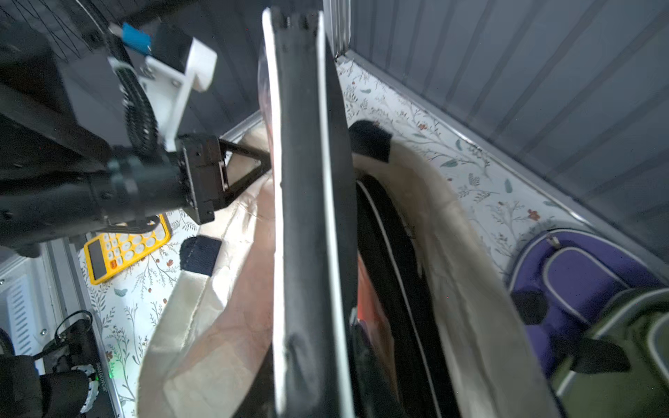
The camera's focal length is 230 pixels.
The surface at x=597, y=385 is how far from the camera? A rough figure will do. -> approximately 0.27 metres
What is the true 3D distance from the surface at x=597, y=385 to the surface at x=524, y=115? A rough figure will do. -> approximately 0.35 metres
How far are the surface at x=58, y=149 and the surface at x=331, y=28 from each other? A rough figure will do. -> approximately 0.60 metres
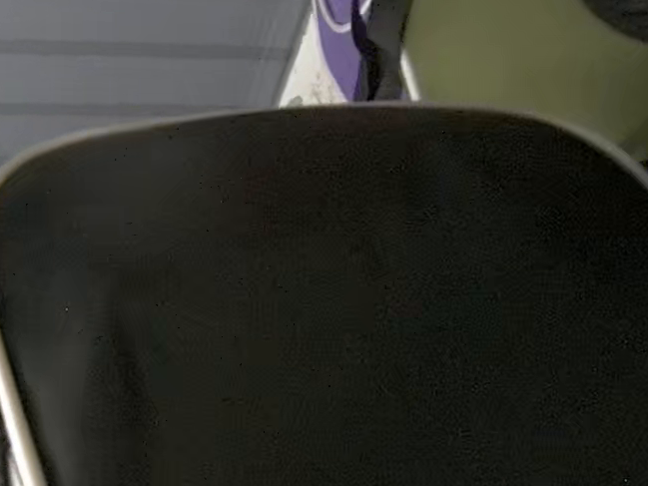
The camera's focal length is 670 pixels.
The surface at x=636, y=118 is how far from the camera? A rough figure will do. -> approximately 0.23 metres
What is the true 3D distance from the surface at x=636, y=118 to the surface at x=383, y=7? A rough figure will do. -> approximately 0.12 metres
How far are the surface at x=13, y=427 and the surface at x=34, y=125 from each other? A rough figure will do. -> approximately 0.50 metres
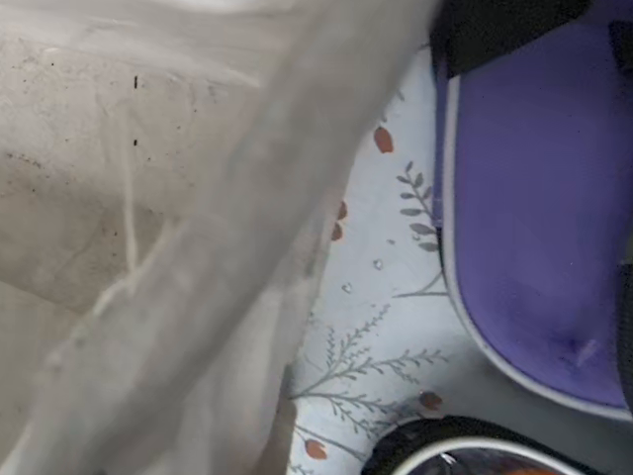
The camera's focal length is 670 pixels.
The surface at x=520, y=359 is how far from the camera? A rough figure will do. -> approximately 0.27 metres
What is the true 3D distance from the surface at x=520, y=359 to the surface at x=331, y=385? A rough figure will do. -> approximately 0.06 metres
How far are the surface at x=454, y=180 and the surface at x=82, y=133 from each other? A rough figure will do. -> approximately 0.14 metres
